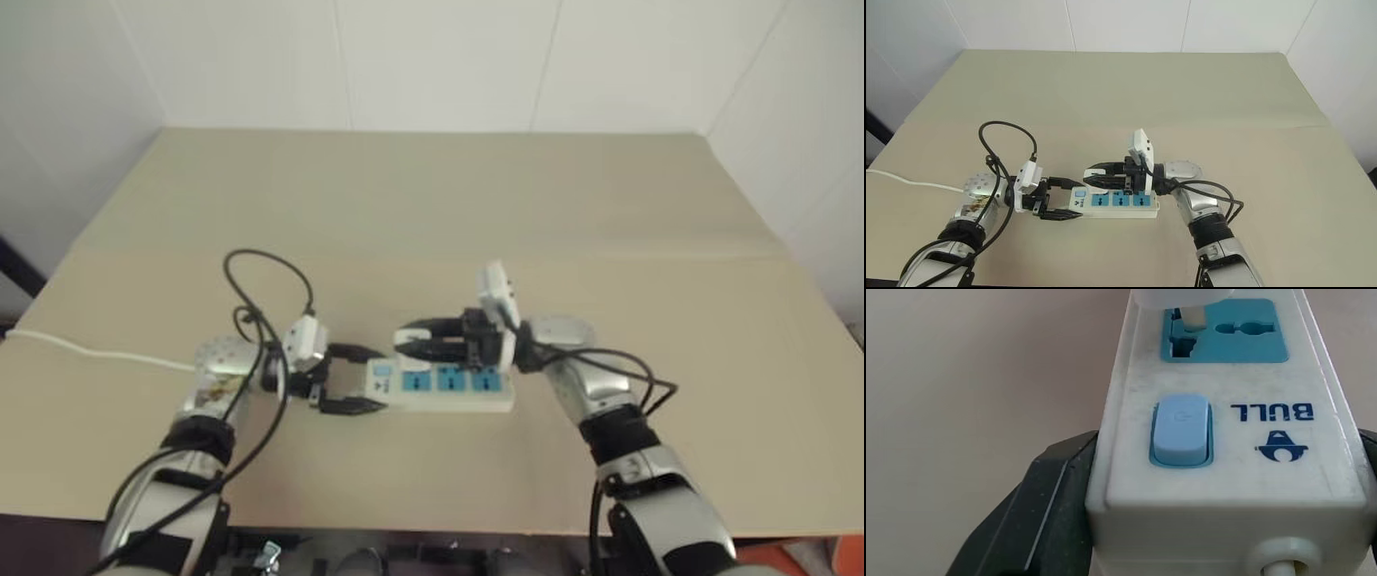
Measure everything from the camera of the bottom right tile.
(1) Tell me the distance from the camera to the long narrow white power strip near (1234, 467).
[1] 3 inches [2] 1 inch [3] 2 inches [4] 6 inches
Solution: [1]
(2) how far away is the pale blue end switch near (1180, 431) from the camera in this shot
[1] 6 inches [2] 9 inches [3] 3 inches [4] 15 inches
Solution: [3]
